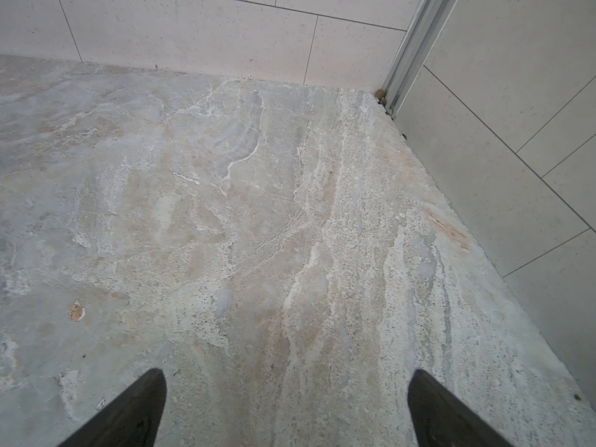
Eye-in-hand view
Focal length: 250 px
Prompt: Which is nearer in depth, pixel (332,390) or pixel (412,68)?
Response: Pixel (332,390), by the look of it.

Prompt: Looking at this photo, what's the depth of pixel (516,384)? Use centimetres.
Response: Roughly 18.7 centimetres from the viewpoint.

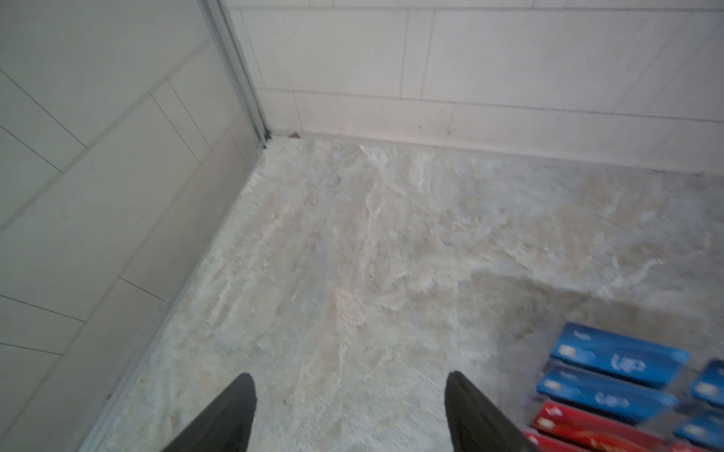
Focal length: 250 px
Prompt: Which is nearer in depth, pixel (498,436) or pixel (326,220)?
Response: Pixel (498,436), by the look of it.

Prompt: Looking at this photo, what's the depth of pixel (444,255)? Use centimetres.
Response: Roughly 37.6 centimetres from the viewpoint.

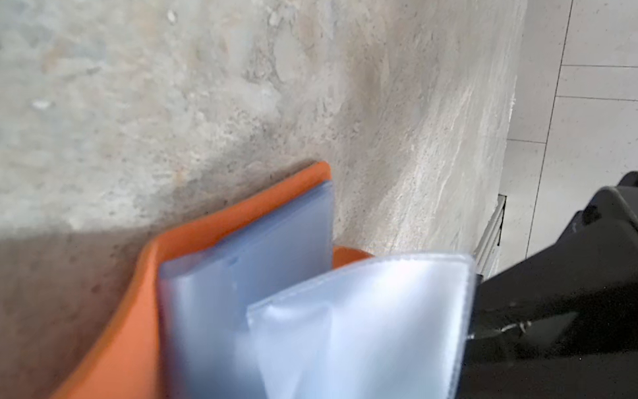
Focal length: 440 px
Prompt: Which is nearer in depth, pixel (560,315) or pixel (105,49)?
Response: Pixel (105,49), by the look of it.

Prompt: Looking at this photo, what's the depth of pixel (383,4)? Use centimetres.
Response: Roughly 16.1 centimetres from the viewpoint.

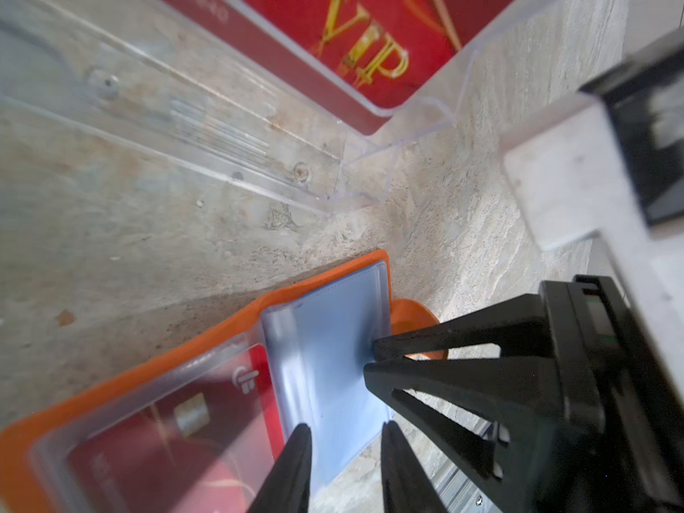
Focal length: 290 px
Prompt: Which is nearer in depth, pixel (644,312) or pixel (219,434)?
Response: Pixel (644,312), by the look of it.

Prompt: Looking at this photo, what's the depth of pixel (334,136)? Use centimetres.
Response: Roughly 12.7 centimetres from the viewpoint.

